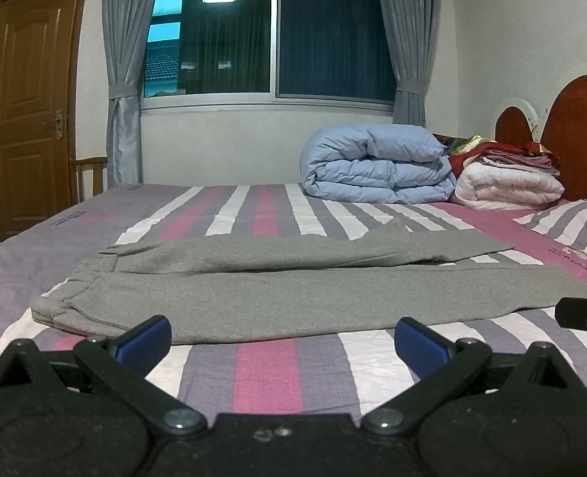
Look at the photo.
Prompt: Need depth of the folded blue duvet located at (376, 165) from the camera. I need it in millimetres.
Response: approx. 1127 millimetres

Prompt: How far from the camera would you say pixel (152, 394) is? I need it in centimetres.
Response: approx. 6.6 centimetres

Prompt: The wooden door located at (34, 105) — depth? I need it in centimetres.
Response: approx. 156.9 centimetres

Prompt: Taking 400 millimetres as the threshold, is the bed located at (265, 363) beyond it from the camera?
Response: nope

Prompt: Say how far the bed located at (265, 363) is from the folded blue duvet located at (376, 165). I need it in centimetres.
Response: approx. 95.5 centimetres

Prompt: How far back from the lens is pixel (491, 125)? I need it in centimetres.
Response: approx. 166.7 centimetres

